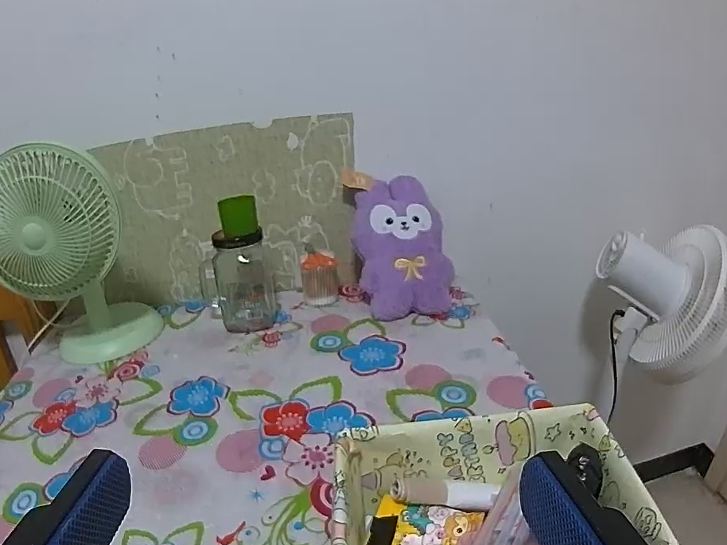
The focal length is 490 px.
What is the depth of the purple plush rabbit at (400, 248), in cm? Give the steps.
True size ≈ 12.6 cm
Edge pixels: (357, 255), (442, 242)
Size in pixels = √((442 - 357)² + (255 - 242)²) = 86 px
Distance = focal length × true size / size in pixels = 490 × 12.6 / 86 = 71.8 cm
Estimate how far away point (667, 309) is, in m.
0.668
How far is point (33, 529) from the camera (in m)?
0.076
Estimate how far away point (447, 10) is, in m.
0.639
